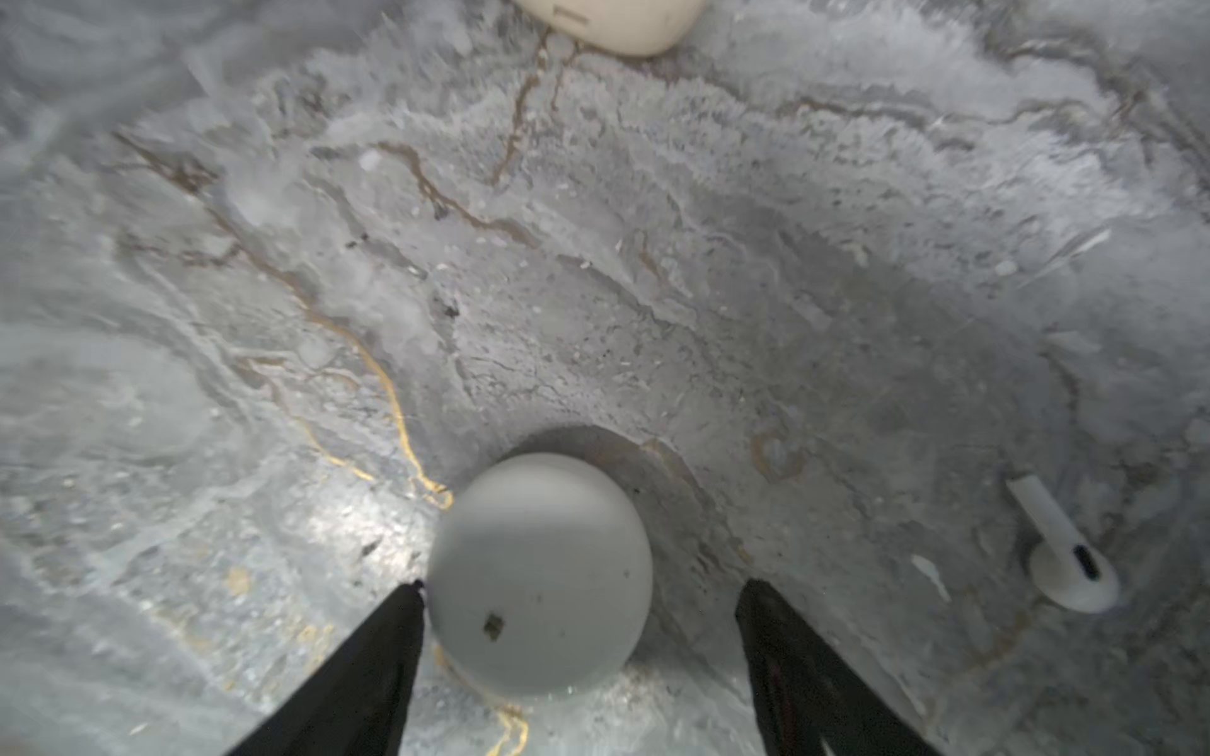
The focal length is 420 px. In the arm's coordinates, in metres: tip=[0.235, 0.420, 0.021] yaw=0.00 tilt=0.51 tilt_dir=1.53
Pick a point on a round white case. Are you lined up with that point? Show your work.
Round white case: pixel (541, 572)
Going straight down, the gripper lands at: (578, 608)
Error right in the picture ~ -0.007 m
Error up in the picture ~ 0.011 m
Picture right, in the arm's axes = (cos(yaw), sin(yaw)) = (cos(0.00), sin(0.00)) = (1.000, 0.000)
Picture up, in the arm's axes = (-sin(yaw), cos(yaw)) = (0.000, 1.000)
Move = error right * picture right + error up * picture up = -0.007 * (1.000, 0.000) + 0.011 * (0.000, 1.000) = (-0.007, 0.011) m
New position = tip + move = (0.235, 0.420) + (-0.007, 0.011) = (0.228, 0.431) m
Length of the move = sqrt((-0.007)**2 + 0.011**2) = 0.013 m
Lined up (within 0.02 m)? 0.013 < 0.02, so yes
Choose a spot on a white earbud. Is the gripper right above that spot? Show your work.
White earbud: pixel (1064, 556)
Going straight down, the gripper lands at: (578, 608)
Error right in the picture ~ 0.116 m
Error up in the picture ~ 0.009 m
Picture right, in the arm's axes = (cos(yaw), sin(yaw)) = (cos(0.00), sin(0.00)) = (1.000, 0.000)
Picture up, in the arm's axes = (-sin(yaw), cos(yaw)) = (0.000, 1.000)
Move = error right * picture right + error up * picture up = 0.116 * (1.000, 0.000) + 0.009 * (0.000, 1.000) = (0.116, 0.009) m
New position = tip + move = (0.235, 0.420) + (0.116, 0.009) = (0.351, 0.429) m
Length of the move = sqrt(0.116**2 + 0.009**2) = 0.116 m
Lined up (within 0.02 m)? 0.116 >= 0.02, so no
